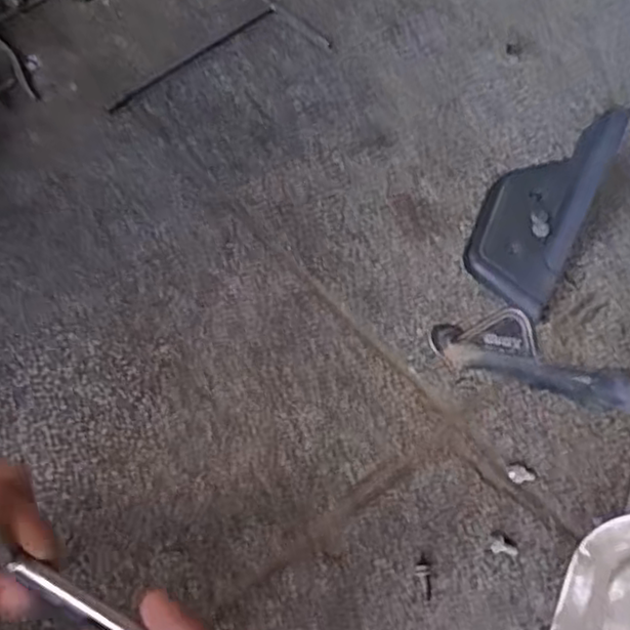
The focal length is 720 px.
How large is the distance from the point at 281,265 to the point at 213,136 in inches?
8.06

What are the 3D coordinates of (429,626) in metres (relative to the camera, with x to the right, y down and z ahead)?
(0.090, 0.245, 0.552)

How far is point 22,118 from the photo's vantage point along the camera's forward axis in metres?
0.851

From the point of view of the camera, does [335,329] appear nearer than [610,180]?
Yes

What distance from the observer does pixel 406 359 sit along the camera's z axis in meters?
0.675

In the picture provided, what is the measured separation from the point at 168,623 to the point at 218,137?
66.6 cm

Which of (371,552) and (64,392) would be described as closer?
(371,552)

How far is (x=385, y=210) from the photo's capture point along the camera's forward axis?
768 mm

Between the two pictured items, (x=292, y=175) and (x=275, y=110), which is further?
(x=275, y=110)

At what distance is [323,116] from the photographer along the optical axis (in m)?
0.870

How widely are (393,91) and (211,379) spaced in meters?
0.431

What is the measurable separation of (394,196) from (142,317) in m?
0.294

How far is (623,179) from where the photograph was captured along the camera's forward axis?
2.646 feet

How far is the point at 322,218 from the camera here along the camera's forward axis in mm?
764

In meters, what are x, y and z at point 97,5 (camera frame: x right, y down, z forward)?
(-0.287, -0.406, 0.964)

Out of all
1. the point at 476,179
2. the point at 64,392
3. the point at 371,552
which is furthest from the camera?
the point at 476,179

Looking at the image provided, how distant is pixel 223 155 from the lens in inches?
32.27

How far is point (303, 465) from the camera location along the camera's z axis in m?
0.618

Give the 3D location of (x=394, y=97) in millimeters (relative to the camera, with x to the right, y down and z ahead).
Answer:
(92, -253, 866)

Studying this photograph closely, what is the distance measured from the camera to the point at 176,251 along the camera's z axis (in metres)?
0.751

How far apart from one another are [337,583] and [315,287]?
0.947ft

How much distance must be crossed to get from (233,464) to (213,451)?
0.071ft

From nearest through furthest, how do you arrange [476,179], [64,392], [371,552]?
[371,552] → [64,392] → [476,179]
